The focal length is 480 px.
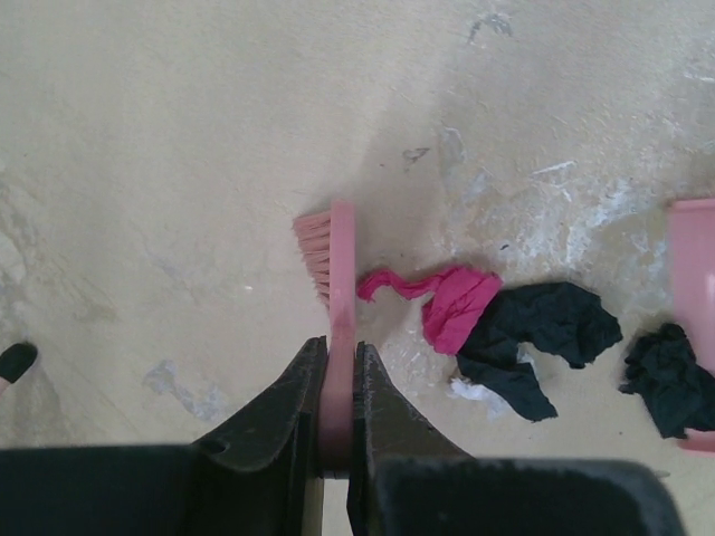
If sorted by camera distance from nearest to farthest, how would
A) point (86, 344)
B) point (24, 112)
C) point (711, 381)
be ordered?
point (711, 381)
point (24, 112)
point (86, 344)

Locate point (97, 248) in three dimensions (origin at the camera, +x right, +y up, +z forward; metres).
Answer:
(-0.169, 0.013, 0.315)

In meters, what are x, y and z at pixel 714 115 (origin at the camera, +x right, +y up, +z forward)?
(0.167, 0.071, 0.219)

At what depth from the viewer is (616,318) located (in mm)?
245

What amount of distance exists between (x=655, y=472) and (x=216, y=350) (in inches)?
11.10

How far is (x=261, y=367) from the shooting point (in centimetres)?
31.5

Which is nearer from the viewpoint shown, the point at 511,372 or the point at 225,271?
the point at 511,372

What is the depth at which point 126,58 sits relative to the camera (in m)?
0.272

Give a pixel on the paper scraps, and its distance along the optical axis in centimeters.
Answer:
(541,328), 25.1 centimeters

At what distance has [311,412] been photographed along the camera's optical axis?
9.1 centimetres

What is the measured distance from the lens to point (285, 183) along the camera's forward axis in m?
0.274

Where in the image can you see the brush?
[332, 269]

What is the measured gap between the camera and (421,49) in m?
0.238

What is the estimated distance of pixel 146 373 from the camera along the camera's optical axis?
0.337m

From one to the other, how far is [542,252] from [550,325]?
1.53 inches

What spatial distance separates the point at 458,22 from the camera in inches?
9.09

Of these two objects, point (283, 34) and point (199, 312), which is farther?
point (199, 312)

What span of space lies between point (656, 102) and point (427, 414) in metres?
0.211

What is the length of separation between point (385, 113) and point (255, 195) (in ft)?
0.291
